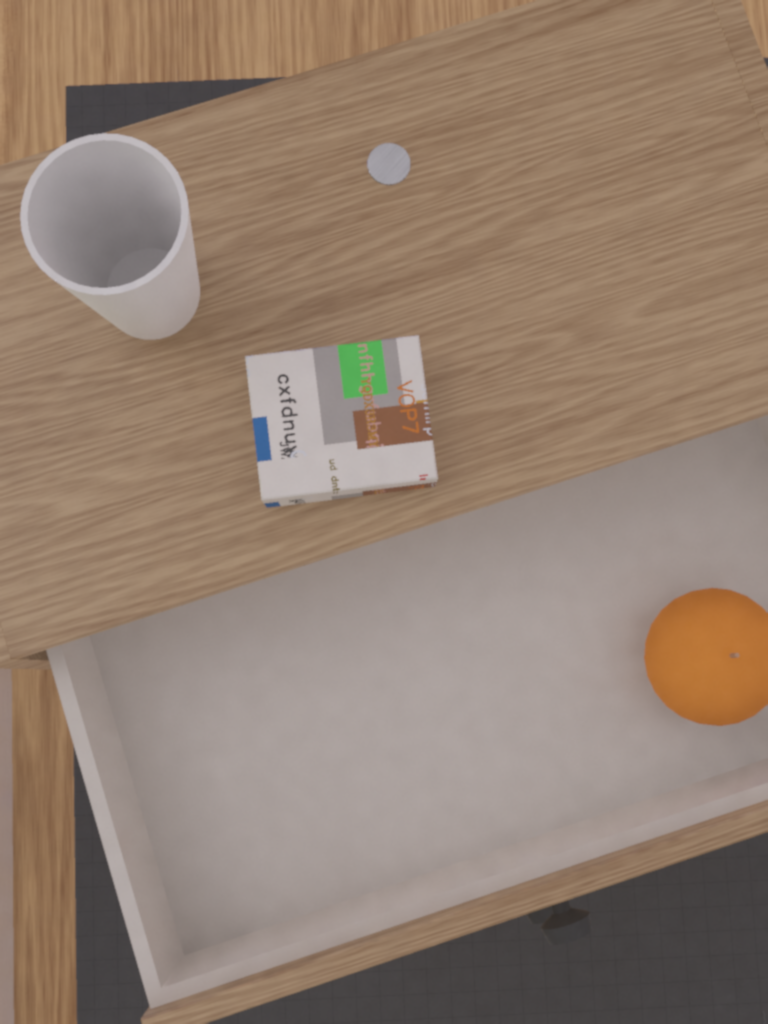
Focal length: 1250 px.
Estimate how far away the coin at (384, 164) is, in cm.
66.9
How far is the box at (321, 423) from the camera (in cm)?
61.4
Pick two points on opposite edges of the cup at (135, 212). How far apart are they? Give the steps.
Actual span ≈ 7.0 cm
Edges: (75, 295), (171, 165)
Apparent span = sqrt((171 - 75)^2 + (295 - 165)^2) = 162 px
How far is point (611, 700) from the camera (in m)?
0.733
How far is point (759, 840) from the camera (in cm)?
118.2
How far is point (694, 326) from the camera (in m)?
0.649
